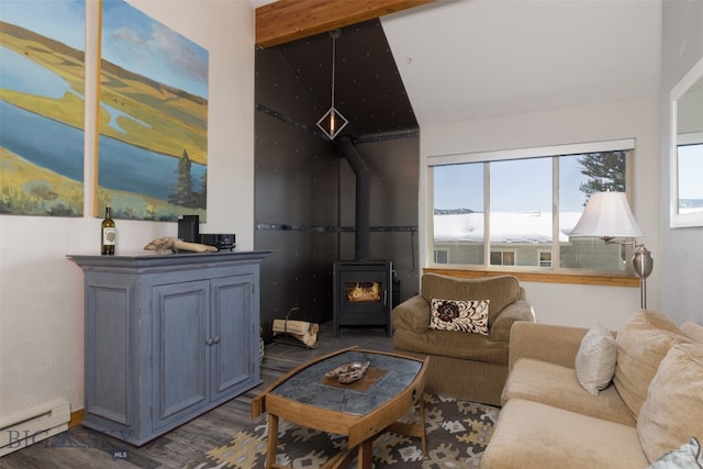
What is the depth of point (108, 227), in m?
2.27
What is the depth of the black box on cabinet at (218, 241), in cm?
282.4
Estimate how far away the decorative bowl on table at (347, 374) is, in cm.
191.3
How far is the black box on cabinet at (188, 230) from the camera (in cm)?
267.8
